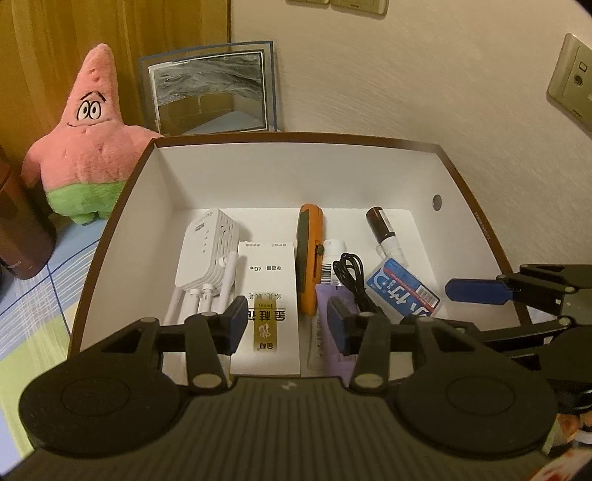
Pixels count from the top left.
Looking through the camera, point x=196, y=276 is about 25 centimetres away.
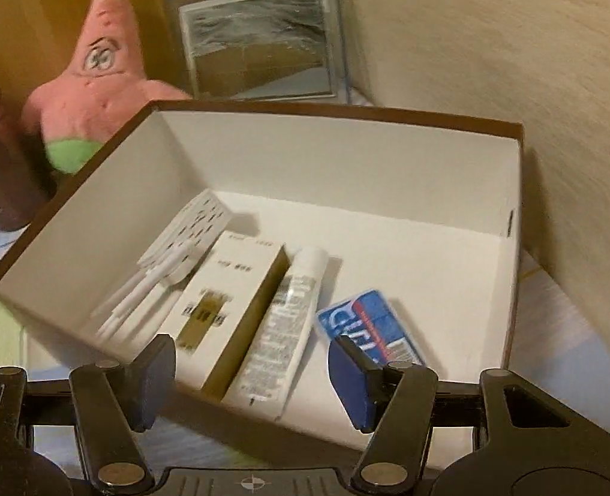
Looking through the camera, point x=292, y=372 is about 31 centimetres away.
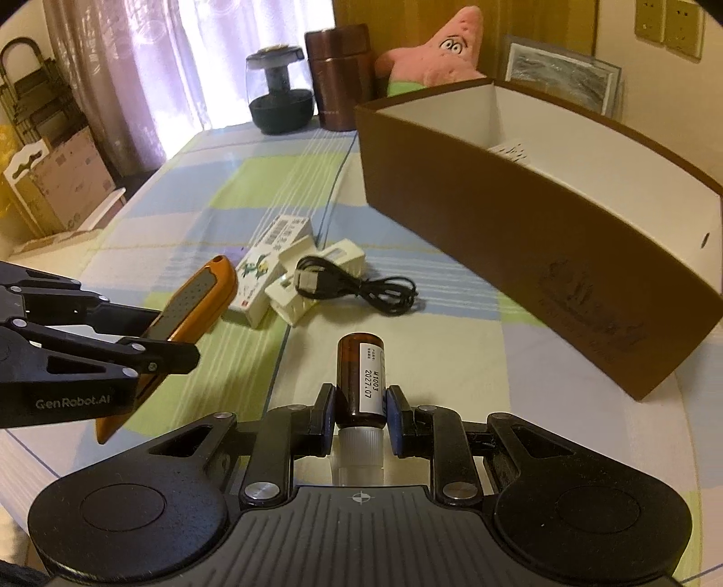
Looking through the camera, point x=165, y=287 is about 32 centimetres away.
